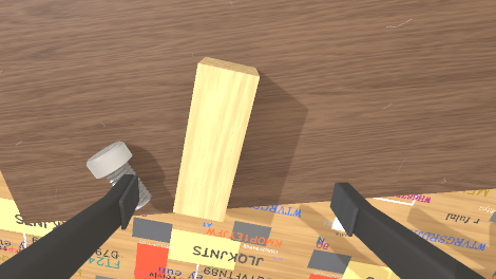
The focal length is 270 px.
How far are the tips of the gripper jaws from the block? [cm]
about 5.9 centimetres
In this image, is point (255, 31) less than 8.2 centimetres from the tips of the fingers?
nope
If the jaws kept going straight ahead, would they pass within 4 centimetres of the bolt?
nope
Please state the horizontal and vertical adjustment that aligns the gripper's axis with point (267, 0). [cm]
right 2.4 centimetres and up 8.5 centimetres
Compute the distance along the gripper's forward axis from the finger tips to the bolt. [cm]
about 7.4 centimetres
Compute the lateral displacement of point (138, 133) from the center of the fingertips. [cm]
left 7.3 centimetres
In the approach direction, what's the distance between the fingertips and point (138, 133)? [cm]
about 10.2 centimetres
